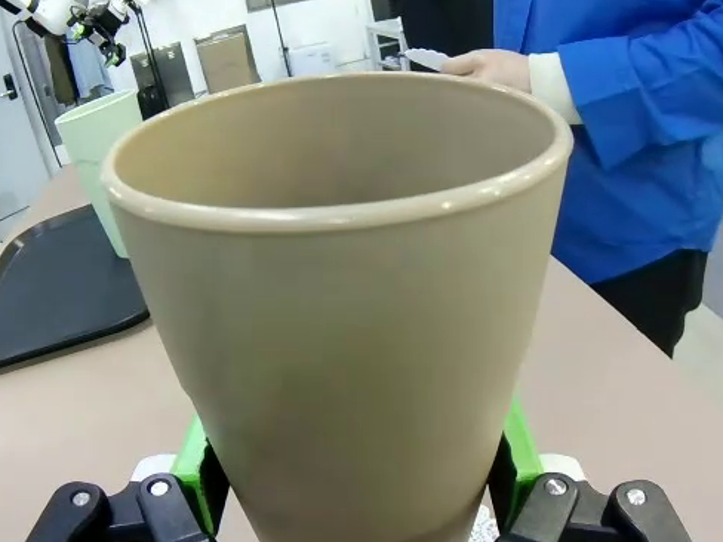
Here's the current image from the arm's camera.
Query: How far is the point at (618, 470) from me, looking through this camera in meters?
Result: 0.23
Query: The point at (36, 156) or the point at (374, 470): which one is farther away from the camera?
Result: point at (36, 156)
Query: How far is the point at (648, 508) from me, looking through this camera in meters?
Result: 0.08
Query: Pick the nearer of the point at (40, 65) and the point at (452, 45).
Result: point at (452, 45)
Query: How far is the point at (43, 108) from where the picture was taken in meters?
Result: 3.57
